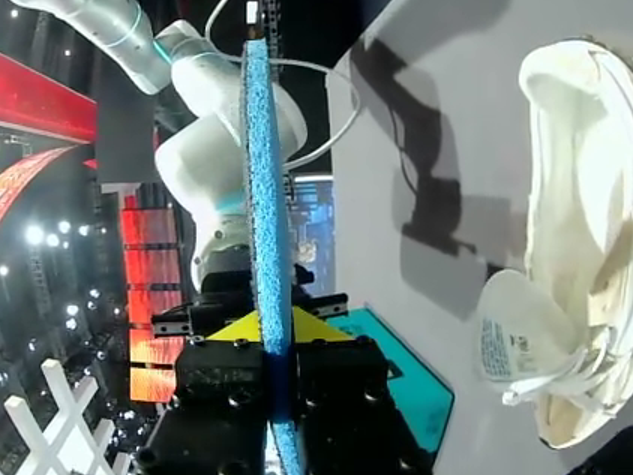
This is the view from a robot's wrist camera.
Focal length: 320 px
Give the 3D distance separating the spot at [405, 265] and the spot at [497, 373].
Roughly 41.9 cm
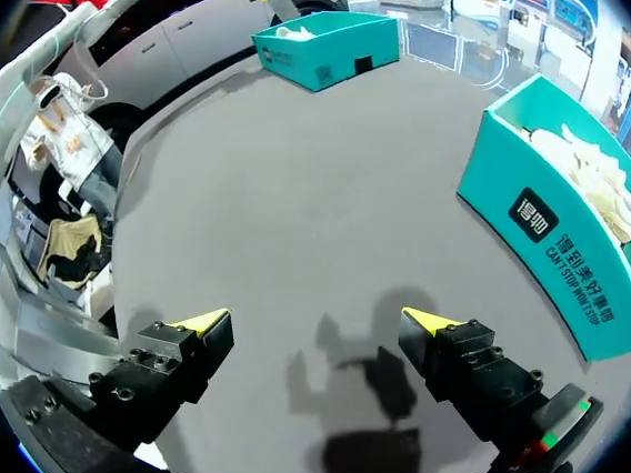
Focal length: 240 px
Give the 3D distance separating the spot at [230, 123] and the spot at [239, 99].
Roughly 13.3 cm
